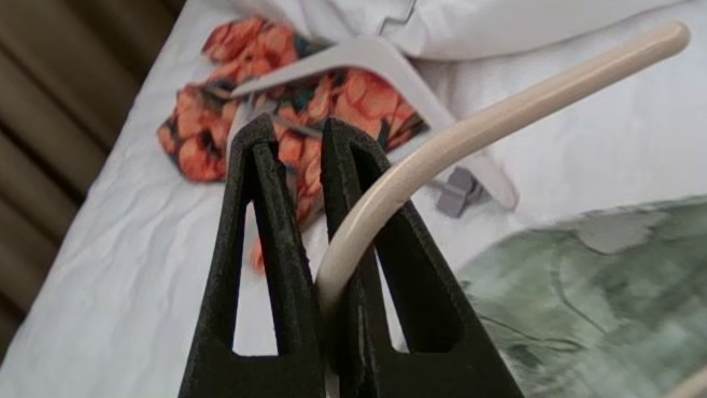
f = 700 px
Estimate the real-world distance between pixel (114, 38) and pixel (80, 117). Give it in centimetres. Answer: 26.0 centimetres.
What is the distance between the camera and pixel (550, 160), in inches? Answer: 27.8 inches.
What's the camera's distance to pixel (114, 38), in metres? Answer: 1.767 metres.
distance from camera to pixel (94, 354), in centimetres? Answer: 82.2 centimetres.
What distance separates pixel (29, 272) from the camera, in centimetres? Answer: 146.4 centimetres.
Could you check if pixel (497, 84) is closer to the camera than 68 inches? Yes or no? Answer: Yes.
